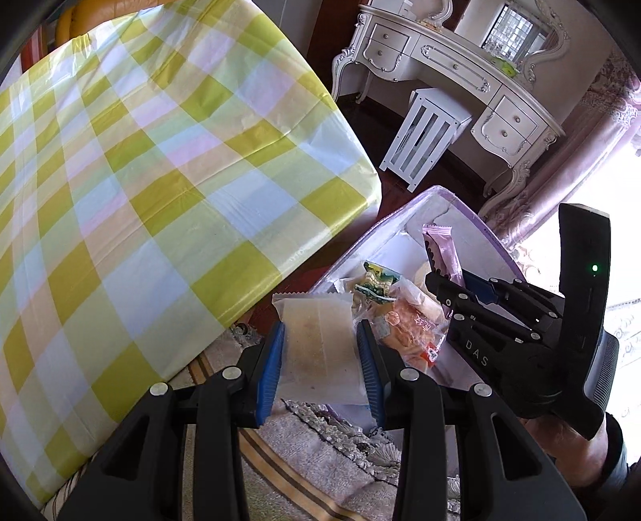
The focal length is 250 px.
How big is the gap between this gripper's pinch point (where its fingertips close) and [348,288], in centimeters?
16.9

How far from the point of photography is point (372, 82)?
1.39 meters

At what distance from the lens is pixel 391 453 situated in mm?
136

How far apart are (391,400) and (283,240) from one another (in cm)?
14.4

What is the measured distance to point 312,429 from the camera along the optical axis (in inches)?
4.77

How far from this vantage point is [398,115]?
1.45 meters

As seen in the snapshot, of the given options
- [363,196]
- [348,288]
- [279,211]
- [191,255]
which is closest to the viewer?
[191,255]

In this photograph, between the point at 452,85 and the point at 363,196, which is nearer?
the point at 363,196

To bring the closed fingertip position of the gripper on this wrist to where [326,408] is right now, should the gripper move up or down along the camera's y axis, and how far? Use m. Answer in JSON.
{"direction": "down", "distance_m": 0.059}

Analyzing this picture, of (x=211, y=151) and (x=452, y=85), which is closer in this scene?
(x=211, y=151)

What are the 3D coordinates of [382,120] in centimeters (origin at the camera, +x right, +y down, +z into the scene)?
(44.3, -106.2, 153.5)

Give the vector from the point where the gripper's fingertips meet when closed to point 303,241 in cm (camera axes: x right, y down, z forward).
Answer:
(-1.4, -5.5, 6.0)

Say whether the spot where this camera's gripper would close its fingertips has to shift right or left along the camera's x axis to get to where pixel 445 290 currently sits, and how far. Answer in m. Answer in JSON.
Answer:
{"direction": "right", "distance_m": 0.095}

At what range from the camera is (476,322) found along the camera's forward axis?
12.5 cm

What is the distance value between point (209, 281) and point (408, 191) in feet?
4.01

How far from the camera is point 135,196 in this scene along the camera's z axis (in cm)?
16.9

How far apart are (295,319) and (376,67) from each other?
1380 millimetres

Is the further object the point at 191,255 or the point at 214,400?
the point at 191,255

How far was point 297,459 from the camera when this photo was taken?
0.10 meters

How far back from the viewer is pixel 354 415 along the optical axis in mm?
254

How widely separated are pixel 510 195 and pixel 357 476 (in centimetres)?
132.9

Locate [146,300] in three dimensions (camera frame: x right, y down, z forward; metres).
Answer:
(-0.122, 0.024, 0.139)

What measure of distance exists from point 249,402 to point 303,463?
67 mm

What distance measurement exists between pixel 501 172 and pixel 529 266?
68.6 cm

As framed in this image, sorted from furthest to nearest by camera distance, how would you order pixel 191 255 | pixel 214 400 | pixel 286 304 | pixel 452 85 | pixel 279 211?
pixel 452 85, pixel 279 211, pixel 191 255, pixel 286 304, pixel 214 400

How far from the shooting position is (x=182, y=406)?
6.1cm

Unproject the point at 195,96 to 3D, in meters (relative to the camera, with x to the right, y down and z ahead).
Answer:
(-0.159, -0.215, 0.226)
